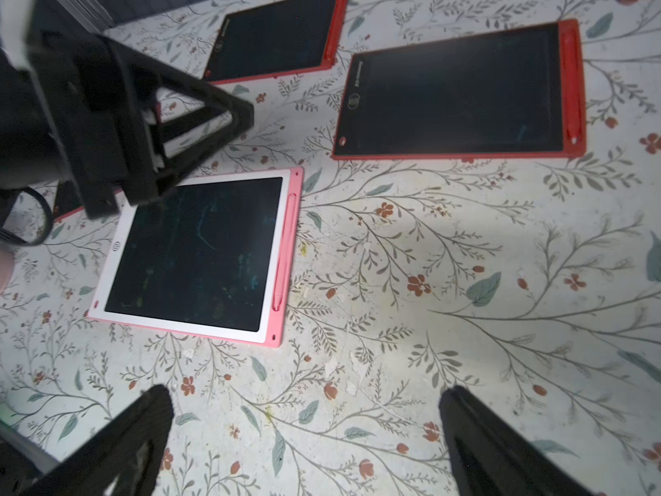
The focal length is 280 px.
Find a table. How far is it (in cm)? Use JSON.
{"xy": [483, 301], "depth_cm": 22.5}
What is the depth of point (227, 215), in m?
0.34
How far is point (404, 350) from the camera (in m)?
0.23
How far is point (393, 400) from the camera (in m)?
0.22
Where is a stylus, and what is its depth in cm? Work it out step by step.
Pixel: (284, 253)
Edges: (277, 311), (294, 193)
Apparent size = sqrt((294 - 277)**2 + (311 - 193)**2) = 119 px
Actual size ~ 12.2 cm
Distance = focal length * actual size / apparent size = 280 * 12.2 / 119 = 28.7 cm
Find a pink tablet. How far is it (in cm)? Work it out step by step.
Pixel: (191, 253)
Edges: (184, 333), (203, 176)
Apparent size = sqrt((203 - 184)**2 + (333 - 176)**2) = 158 px
Actual size ~ 18.8 cm
Distance = focal length * actual size / apparent size = 280 * 18.8 / 158 = 33.3 cm
